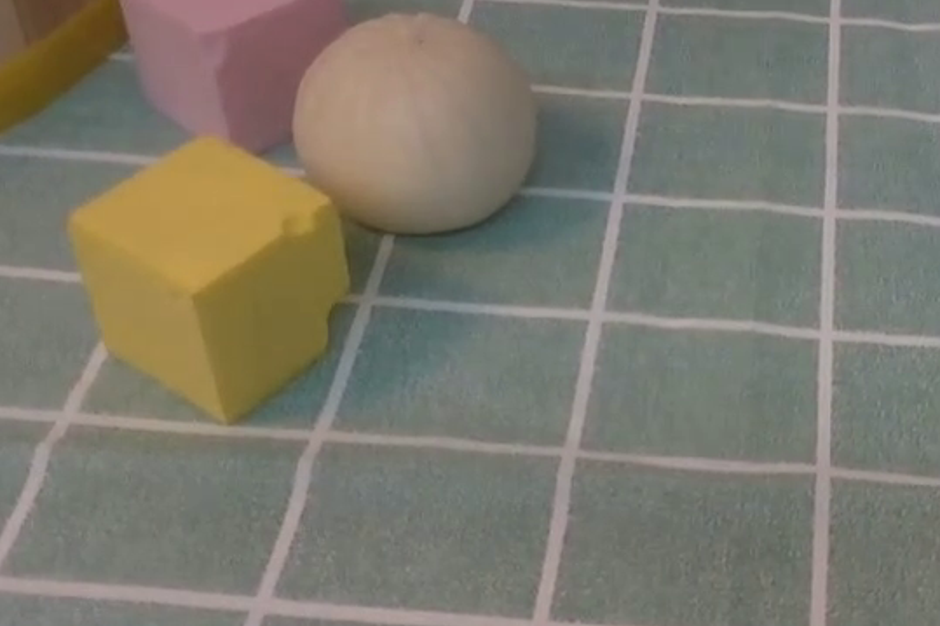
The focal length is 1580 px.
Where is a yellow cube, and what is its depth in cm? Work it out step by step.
Pixel: (210, 239)
Edge pixels: (152, 164), (283, 384)
Apparent size = √((283 - 152)² + (384 - 164)²) = 256 px
Actual size ≈ 4.9 cm
Distance = focal length · actual size / apparent size = 1580 · 4.9 / 256 = 30.2 cm
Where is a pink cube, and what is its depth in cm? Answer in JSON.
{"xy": [232, 9], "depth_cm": 35.0}
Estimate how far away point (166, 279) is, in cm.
28.8
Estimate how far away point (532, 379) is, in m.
0.320
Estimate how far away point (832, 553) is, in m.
0.289
